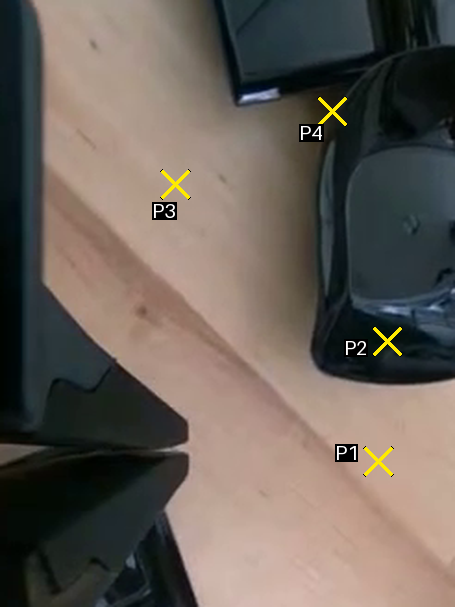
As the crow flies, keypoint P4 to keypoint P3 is 5.0cm.
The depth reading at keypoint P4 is 17.3cm.
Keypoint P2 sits 16.3cm from the camera.
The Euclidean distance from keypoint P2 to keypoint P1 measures 4.7cm.
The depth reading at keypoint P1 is 18.6cm.
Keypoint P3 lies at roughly 15.8cm from the camera.
